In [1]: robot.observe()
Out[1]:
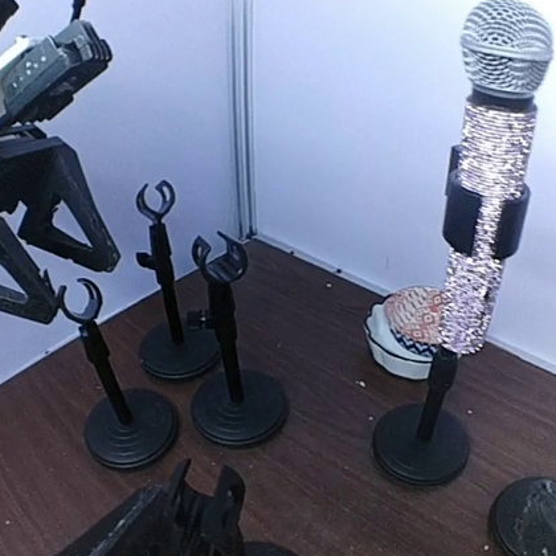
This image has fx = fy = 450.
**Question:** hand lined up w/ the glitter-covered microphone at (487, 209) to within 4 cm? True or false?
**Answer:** false

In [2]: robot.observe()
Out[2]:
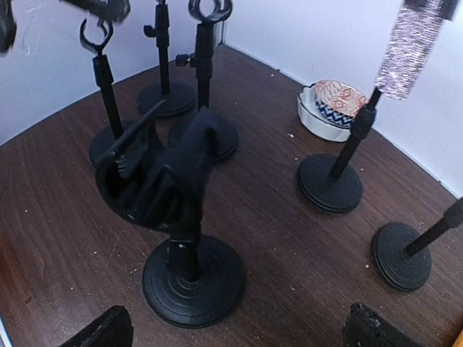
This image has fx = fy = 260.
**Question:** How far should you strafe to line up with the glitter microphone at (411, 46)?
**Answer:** 14.3 cm to the right, more or less.

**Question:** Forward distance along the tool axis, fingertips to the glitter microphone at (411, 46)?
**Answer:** 12.9 cm ahead.

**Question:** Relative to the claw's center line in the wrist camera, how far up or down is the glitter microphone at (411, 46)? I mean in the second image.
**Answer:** Just 12.5 cm up.

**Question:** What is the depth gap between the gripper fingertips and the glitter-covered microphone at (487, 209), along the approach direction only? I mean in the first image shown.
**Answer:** 17.6 cm or so.

